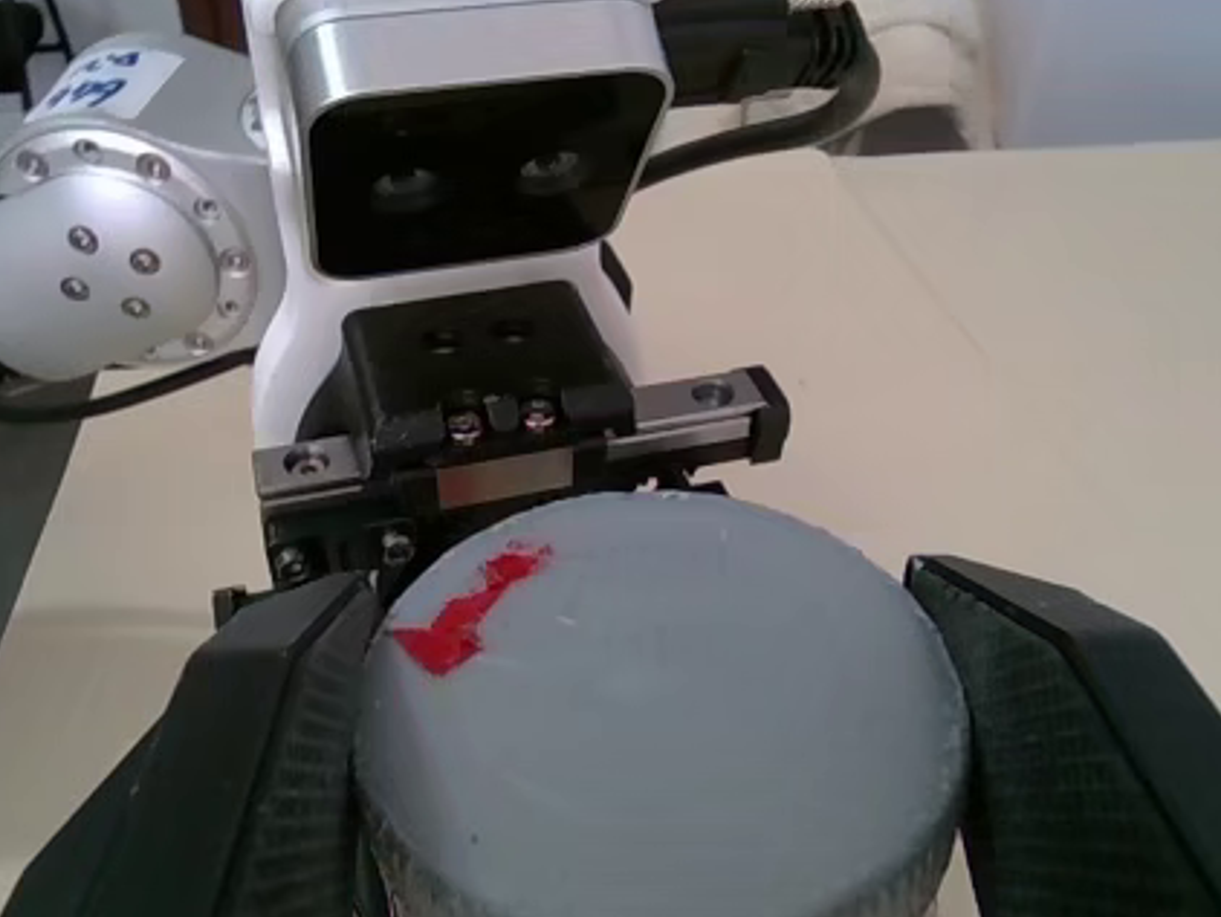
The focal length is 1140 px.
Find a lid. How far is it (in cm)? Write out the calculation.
Position in the image: (652, 730)
Opposite edges: (360, 757), (964, 757)
Size in the image = 964 − 360 = 604 px
True size ≈ 4.5 cm
Depth = focal length × true size / size in the image = 1140 × 4.5 / 604 = 8.5 cm
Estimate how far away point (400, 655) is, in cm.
9.2
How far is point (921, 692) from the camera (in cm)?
8.7
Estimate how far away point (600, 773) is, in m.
0.08
